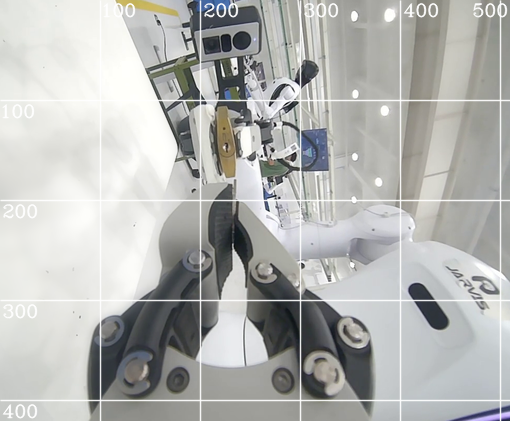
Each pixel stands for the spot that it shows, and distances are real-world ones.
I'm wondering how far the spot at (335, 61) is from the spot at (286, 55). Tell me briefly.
Roughly 1.07 m in a straight line.

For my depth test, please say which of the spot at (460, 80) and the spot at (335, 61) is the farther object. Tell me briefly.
My answer is the spot at (335, 61).

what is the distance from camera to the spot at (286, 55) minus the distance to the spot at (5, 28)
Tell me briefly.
The spot at (286, 55) sits 5.07 m further back.

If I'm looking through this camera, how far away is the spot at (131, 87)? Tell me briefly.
Looks like 0.49 m.

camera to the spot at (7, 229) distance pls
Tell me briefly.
Roughly 0.19 m.

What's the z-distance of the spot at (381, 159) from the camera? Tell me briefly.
5.17 m from the camera.

